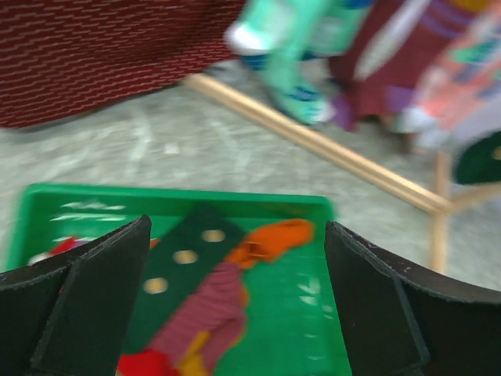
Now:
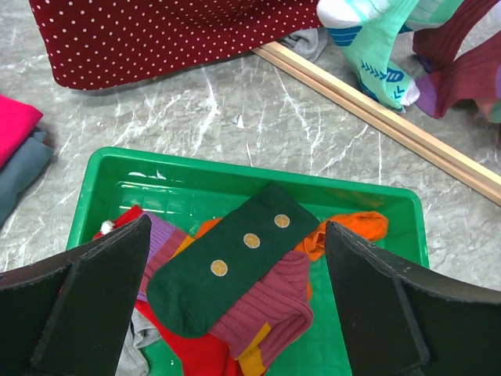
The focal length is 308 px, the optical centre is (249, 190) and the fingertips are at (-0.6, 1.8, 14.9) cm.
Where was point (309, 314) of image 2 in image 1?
[244, 318]
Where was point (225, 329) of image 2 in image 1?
[163, 342]
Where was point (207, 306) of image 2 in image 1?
[144, 323]
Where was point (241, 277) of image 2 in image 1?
[176, 292]
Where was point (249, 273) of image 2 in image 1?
[184, 287]
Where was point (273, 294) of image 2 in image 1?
[207, 304]
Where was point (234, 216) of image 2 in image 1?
[169, 236]
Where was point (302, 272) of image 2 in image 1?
[234, 280]
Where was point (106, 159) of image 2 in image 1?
[38, 194]
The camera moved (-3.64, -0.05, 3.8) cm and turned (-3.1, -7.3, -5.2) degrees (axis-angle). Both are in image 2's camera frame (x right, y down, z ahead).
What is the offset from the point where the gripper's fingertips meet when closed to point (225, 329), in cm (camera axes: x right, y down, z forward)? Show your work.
In image 1: (163, 342)
Lens distortion: small
Without the rotation = (163, 342) rotated by (3.1, 7.3, 5.2) degrees = (194, 312)
Disparity in x = 194 − 225 = -31 px
Pixels from centre = 194 − 249 = -55 px
Depth = (focal length × move right − pixels from centre × move ahead) ÷ disparity = (308 × (-3.64) − (-55) × 3.8) ÷ (-31) = (-1121.12 − (-209)) ÷ (-31) = -912.12 ÷ (-31) = 29.4 cm
Right of the camera = (x − centre x) × depth ÷ focal length = (225 − 249) × 29.4 ÷ 308 = -2.3 cm
Down from the camera = (y − centre y) × depth ÷ focal length = (329 − 190) × 29.4 ÷ 308 = 13.3 cm
From the fingertips = (right, down, depth) − fingertips = (-2.3, 13.3, 29.4) − (-0.6, 1.8, 14.9) = (-1.7, 11.5, 14.5) cm
Between the fingers? no
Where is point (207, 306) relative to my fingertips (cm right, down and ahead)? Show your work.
In image 1: (144, 323)
Lens distortion: small
Without the rotation = (144, 323) rotated by (3.1, 7.3, 5.2) degrees = (178, 292)
Disparity in x = 178 − 207 = -29 px
Pixels from centre = 178 − 249 = -71 px
Depth = (focal length × move right − pixels from centre × move ahead) ÷ disparity = (308 × (-3.64) − (-71) × 3.8) ÷ (-29) = (-1121.12 − (-269.8)) ÷ (-29) = -851.32 ÷ (-29) = 29.4 cm
Right of the camera ≈ -4.1 cm
Down from the camera ≈ 11.2 cm
From the fingertips = (right, down, depth) − fingertips = (-4.1, 11.2, 29.4) − (-0.6, 1.8, 14.9) = (-3.5, 9.4, 14.5) cm
Between the fingers? no
